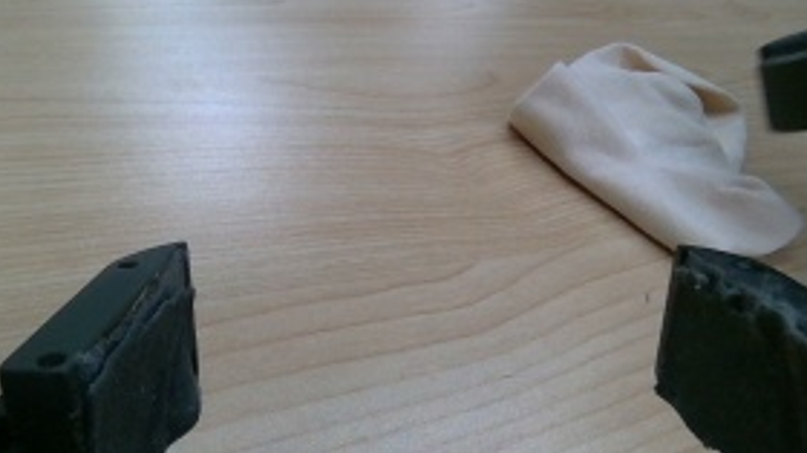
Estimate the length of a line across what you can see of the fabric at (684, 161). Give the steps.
Actual span ≈ 9.5 cm
Opposite edges: (557, 67), (789, 239)
Span in pixels = √((789 − 557)² + (239 − 67)²) = 289 px
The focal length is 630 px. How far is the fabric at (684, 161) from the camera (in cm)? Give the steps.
Distance = focal length × actual span ÷ span in pixels = 630 × 9.5 ÷ 289 = 20.7 cm
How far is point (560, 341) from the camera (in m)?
0.17
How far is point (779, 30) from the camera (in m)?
0.38
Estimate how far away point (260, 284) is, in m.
0.15
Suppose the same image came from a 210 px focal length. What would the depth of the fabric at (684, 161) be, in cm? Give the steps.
Distance = focal length × actual span ÷ span in pixels = 210 × 9.5 ÷ 289 = 6.9 cm
